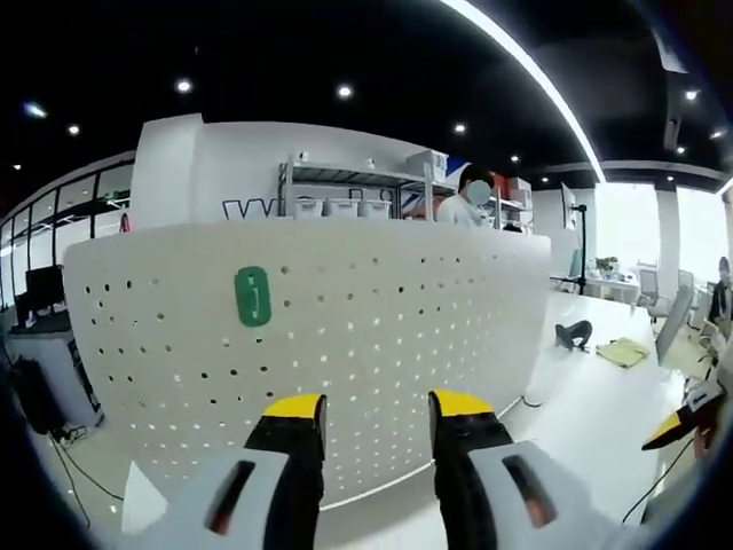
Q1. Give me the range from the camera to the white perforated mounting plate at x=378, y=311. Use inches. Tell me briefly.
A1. Somewhere near 8.5 inches.

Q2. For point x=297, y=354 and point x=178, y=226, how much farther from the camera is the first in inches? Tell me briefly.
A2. 2.3 inches, approximately.

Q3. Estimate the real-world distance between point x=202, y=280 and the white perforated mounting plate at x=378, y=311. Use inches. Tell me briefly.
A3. About 5.9 inches, straight-line.

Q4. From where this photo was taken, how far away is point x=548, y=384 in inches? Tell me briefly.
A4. That's 18.6 inches.

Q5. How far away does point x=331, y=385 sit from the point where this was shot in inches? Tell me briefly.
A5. I'd estimate 8.0 inches.

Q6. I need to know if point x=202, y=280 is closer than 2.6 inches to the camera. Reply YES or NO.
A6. NO

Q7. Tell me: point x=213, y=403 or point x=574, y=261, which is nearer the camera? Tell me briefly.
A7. Point x=213, y=403 sits closer.

